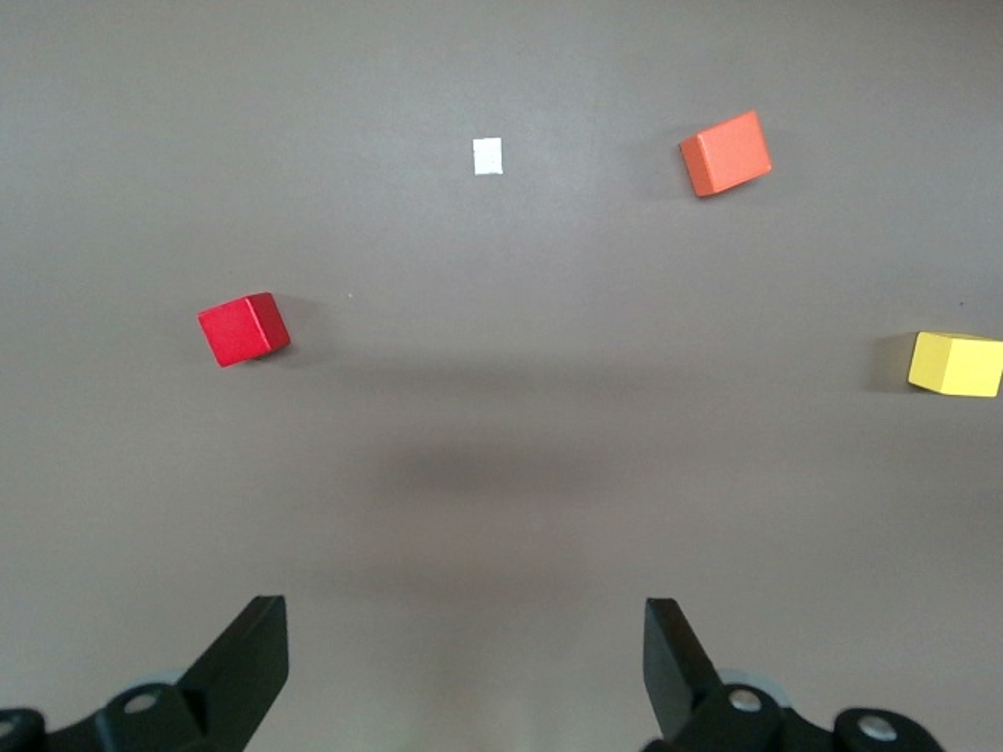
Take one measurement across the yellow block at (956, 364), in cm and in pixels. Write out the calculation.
Actual size ≈ 5.1 cm
Opposite edges: (954, 393), (959, 334)
Size in pixels = sqrt((959 - 954)^2 + (393 - 334)^2) = 59 px
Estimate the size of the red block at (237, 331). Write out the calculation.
Actual size ≈ 6.2 cm
Opposite edges: (209, 342), (279, 316)
Size in pixels = sqrt((279 - 209)^2 + (342 - 316)^2) = 75 px
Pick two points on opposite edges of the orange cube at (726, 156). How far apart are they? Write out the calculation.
Actual size ≈ 4.7 cm
Opposite edges: (715, 126), (737, 183)
Size in pixels = sqrt((737 - 715)^2 + (183 - 126)^2) = 61 px
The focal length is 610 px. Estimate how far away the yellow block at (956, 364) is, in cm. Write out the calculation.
Depth = focal length * actual size / size in pixels = 610 * 5.1 / 59 = 52.7 cm
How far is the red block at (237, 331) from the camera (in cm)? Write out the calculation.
Depth = focal length * actual size / size in pixels = 610 * 6.2 / 75 = 50.4 cm
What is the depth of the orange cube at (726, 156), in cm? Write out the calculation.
Depth = focal length * actual size / size in pixels = 610 * 4.7 / 61 = 47.0 cm
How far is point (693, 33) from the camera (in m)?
0.502
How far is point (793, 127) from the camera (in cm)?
51.9
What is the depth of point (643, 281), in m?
0.549
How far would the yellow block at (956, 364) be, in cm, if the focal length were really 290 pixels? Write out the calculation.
Depth = focal length * actual size / size in pixels = 290 * 5.1 / 59 = 25.1 cm
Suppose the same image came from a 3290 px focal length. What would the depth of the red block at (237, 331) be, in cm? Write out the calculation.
Depth = focal length * actual size / size in pixels = 3290 * 6.2 / 75 = 272.0 cm
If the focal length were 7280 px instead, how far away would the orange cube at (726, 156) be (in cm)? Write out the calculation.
Depth = focal length * actual size / size in pixels = 7280 * 4.7 / 61 = 560.9 cm
